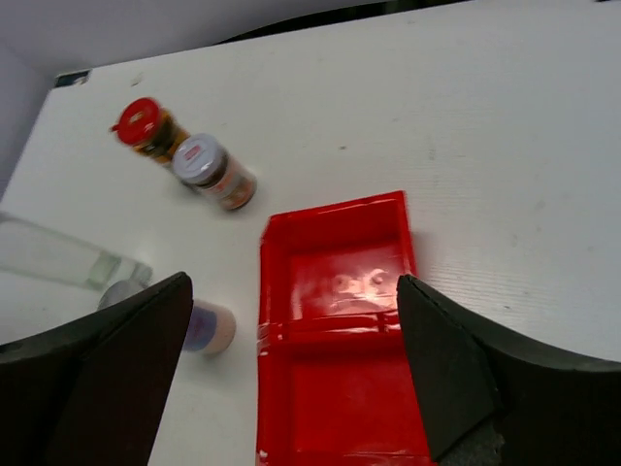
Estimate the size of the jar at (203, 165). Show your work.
Actual size ≈ 11.0 cm
Edges: (181, 143), (244, 205)
Size in the image = √((244 - 181)² + (205 - 143)²) = 88 px
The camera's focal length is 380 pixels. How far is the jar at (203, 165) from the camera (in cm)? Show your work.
Distance = focal length × actual size / size in the image = 380 × 11.0 / 88 = 47.5 cm
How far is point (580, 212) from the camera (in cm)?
36.3
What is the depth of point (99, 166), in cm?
67.0
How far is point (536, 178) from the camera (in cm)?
38.9
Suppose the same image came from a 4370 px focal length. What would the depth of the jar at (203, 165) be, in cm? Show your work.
Distance = focal length × actual size / size in the image = 4370 × 11.0 / 88 = 546.2 cm
